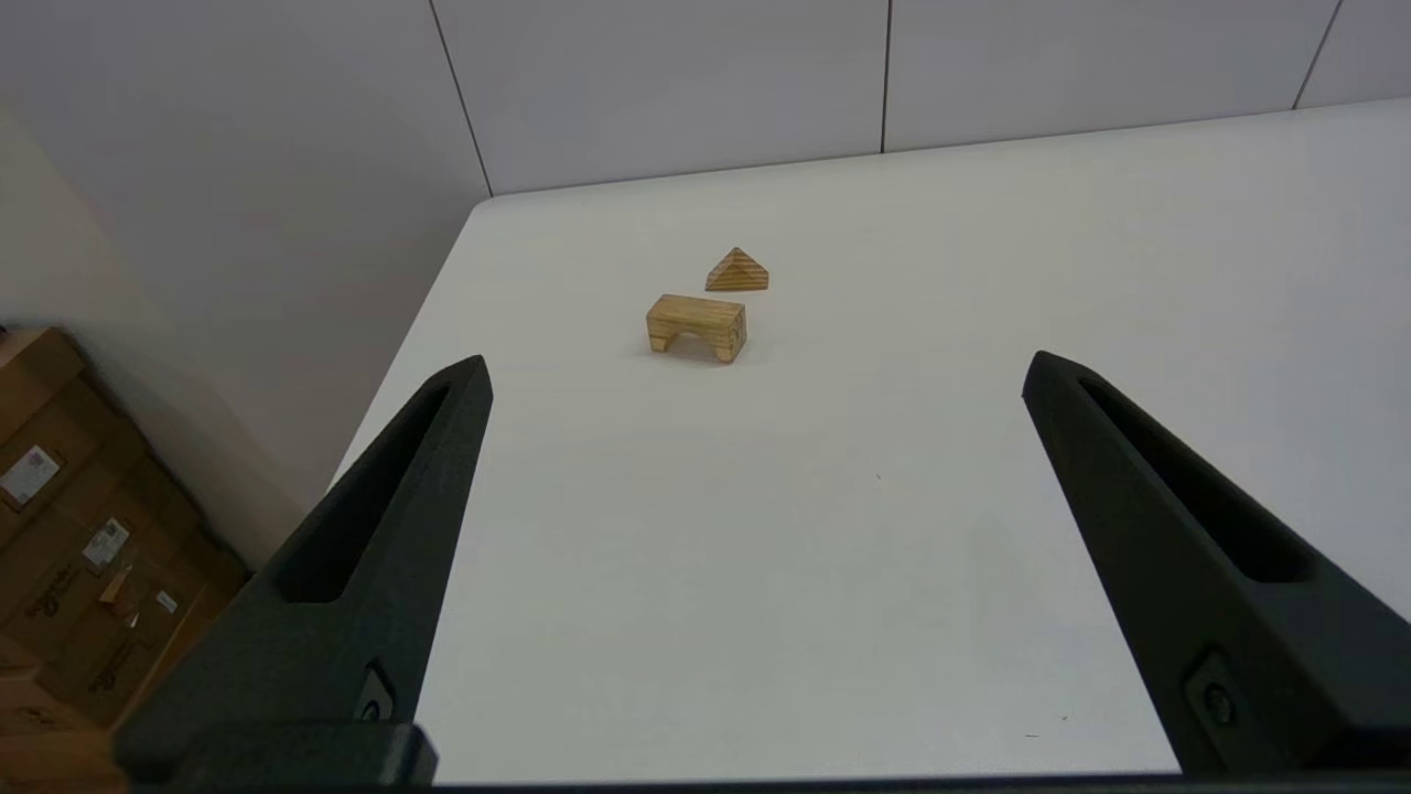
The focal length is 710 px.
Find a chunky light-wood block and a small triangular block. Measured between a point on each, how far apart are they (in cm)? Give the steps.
Chunky light-wood block: pixel (708, 318), depth ≈ 46.2 cm
Small triangular block: pixel (736, 277), depth ≈ 54.4 cm
Offset in the image plane ≈ 4.6 cm
Depth offset = 54.4 - 46.2 = 8.2 cm
Distance = √(offset in the image plane² + depth offset²) = √(4.6² + 8.2²) = 9.4 cm
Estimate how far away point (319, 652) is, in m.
0.068
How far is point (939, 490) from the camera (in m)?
0.380
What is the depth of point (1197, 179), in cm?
60.7
